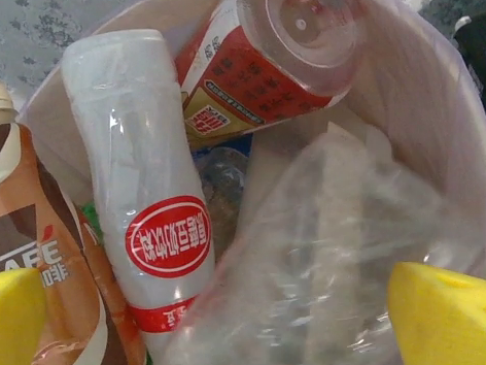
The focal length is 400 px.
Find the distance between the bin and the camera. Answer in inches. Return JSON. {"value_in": 7.2}
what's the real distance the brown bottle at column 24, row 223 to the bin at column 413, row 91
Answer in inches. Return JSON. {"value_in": 7.4}
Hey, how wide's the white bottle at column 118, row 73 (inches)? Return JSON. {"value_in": 2.0}
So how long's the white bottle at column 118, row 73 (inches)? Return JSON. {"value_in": 5.5}
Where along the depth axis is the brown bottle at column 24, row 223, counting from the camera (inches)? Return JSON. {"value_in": 7.1}
